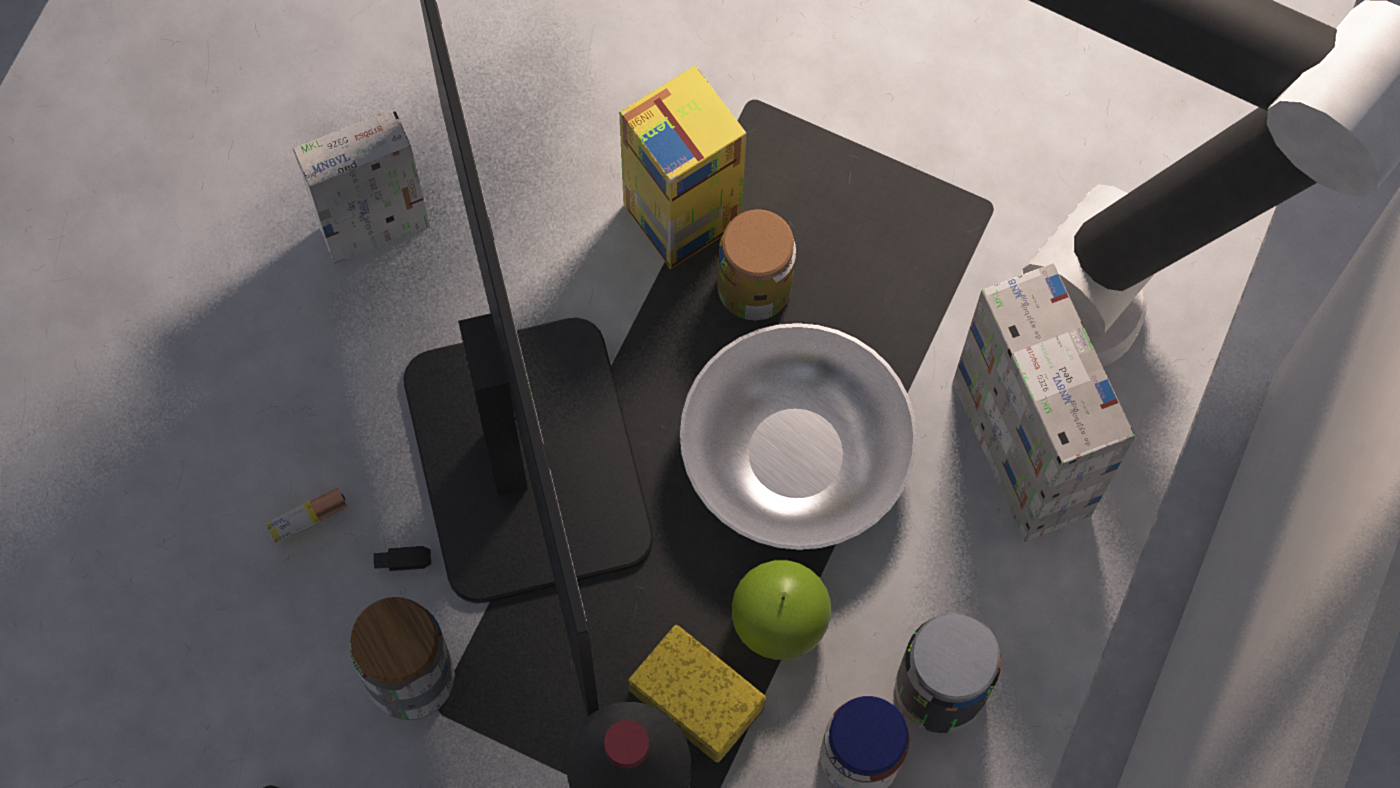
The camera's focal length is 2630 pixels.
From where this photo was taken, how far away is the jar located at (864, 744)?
2.00 m.

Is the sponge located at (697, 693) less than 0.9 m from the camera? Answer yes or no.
No.

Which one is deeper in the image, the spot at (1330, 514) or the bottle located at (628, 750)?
The spot at (1330, 514).

